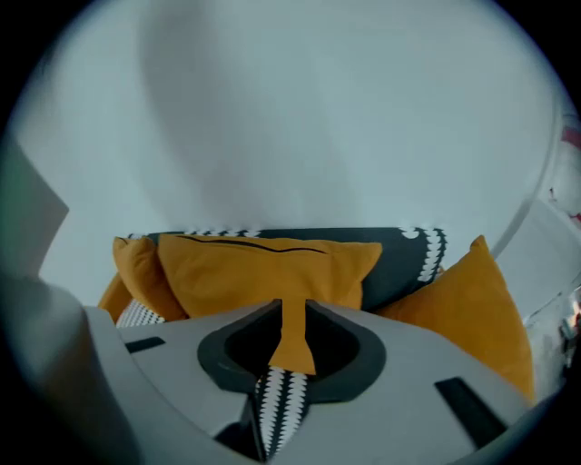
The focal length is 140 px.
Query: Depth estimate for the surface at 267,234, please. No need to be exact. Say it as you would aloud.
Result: Three hundred fifty-two millimetres.
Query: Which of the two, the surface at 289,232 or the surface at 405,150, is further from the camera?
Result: The surface at 289,232.
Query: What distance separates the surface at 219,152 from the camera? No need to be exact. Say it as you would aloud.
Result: Two hundred forty millimetres.
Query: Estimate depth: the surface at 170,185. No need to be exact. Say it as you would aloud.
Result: Three hundred ten millimetres.
